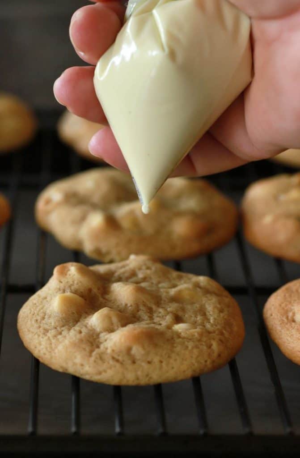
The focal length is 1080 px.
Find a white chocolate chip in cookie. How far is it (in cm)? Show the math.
Pixel: (133, 294)
Edge pixels: (110, 289), (158, 299)
Size in the image = √((158 − 110)² + (299 − 289)²) = 49 px
Real size ≈ 1.6 cm
Distance = focal length × real size ÷ size in the image = 1080 × 1.6 ÷ 49 = 35.3 cm
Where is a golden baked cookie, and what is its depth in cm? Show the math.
Pixel: (131, 323)
Edge pixels: (18, 318), (243, 327)
Size in the image = √((243 − 18)² + (327 − 318)²) = 225 px
Real size ≈ 7.0 cm
Distance = focal length × real size ÷ size in the image = 1080 × 7.0 ÷ 225 = 33.6 cm
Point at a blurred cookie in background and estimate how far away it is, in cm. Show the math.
Pixel: (124, 222)
Edge pixels: (35, 209), (236, 223)
Size in the image = √((236 − 35)² + (223 − 209)²) = 201 px
Real size ≈ 7.7 cm
Distance = focal length × real size ÷ size in the image = 1080 × 7.7 ÷ 201 = 41.4 cm
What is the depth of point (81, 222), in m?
0.41
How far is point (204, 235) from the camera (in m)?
0.41
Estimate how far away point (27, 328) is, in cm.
33.8
